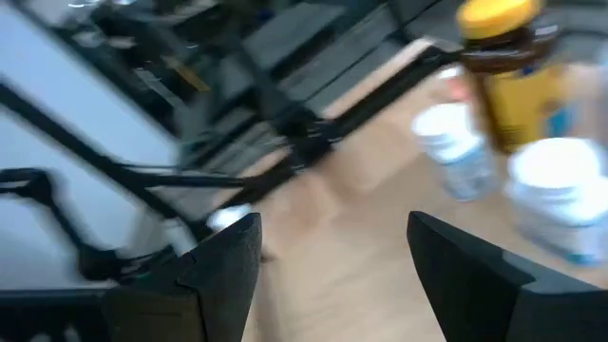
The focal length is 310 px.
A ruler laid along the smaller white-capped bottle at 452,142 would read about 9 cm.
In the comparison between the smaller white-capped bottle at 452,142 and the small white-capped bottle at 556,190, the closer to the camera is the small white-capped bottle.
